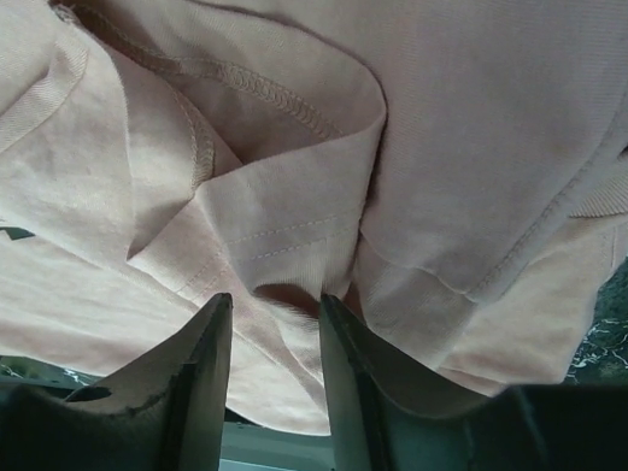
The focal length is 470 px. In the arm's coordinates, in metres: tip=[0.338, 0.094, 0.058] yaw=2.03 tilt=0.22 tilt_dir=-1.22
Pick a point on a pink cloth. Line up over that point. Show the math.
Pink cloth: at (279, 129)
Spot straight below the gripper: (274, 305)
Gap right in the picture ~ -0.006 m
Gap up in the picture ~ 0.040 m
Picture right, in the arm's axes = (cos(yaw), sin(yaw)) = (cos(2.03), sin(2.03)) = (-0.443, 0.896)
Picture up, in the arm's axes = (-sin(yaw), cos(yaw)) = (-0.896, -0.443)
Move = gap right * picture right + gap up * picture up = -0.006 * (-0.443, 0.896) + 0.040 * (-0.896, -0.443) = (-0.033, -0.023) m
Target = tip + move = (0.338, 0.094) + (-0.033, -0.023) = (0.305, 0.071) m
Distance to move = sqrt((-0.033)**2 + (-0.023)**2) = 0.040 m
Lined up already (within 0.02 m)? 0.040 >= 0.02, so no
